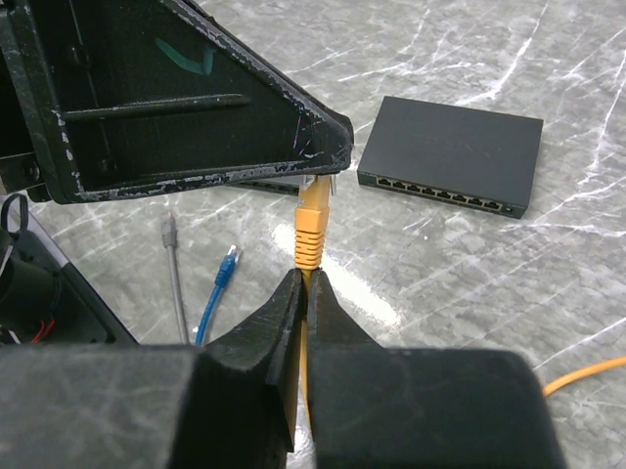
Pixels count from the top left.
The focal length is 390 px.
Q1. If a portrait-mode effect kept the foreground crisp and blurred the background, which of the black switch or the yellow plug would end up sharper?
A) the black switch
B) the yellow plug
A1. B

Q2. If things can only be pushed rightward in the camera's view, which of the yellow plug or the black switch should be pushed to widen the gap between them?
A) the black switch
B) the yellow plug
A2. A

Q3. If the black switch slid into the yellow plug, which way would the yellow plug get knocked from the camera's view, right or left?
A) left
B) right
A3. A

